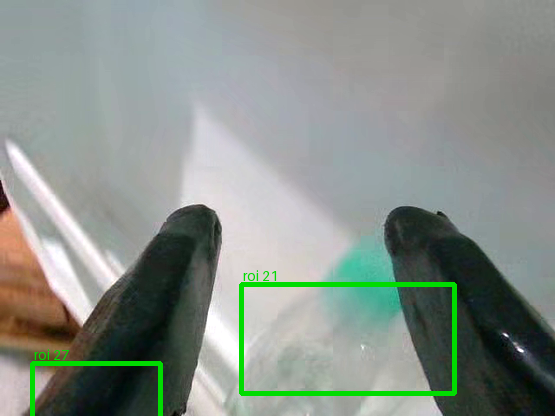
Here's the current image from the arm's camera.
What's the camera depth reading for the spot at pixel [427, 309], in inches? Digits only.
2.9

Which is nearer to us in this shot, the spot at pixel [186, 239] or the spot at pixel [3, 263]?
spot at pixel [186, 239]

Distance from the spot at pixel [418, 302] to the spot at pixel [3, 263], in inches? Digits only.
19.4

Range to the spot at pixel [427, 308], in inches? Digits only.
2.9

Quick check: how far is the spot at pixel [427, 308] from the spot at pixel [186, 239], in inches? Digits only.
2.1

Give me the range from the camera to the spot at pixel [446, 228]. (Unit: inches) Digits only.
3.2

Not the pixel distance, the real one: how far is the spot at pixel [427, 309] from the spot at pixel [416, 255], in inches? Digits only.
0.5

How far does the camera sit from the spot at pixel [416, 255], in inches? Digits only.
3.1

